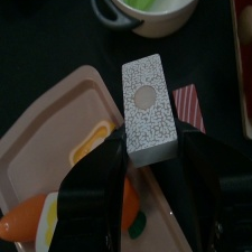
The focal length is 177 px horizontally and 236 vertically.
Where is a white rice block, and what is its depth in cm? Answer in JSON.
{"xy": [149, 112], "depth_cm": 12.6}
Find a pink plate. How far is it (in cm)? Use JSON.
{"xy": [63, 150], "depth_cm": 20.0}
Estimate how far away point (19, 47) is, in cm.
21.8
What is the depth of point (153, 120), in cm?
12.3
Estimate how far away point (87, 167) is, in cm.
8.3
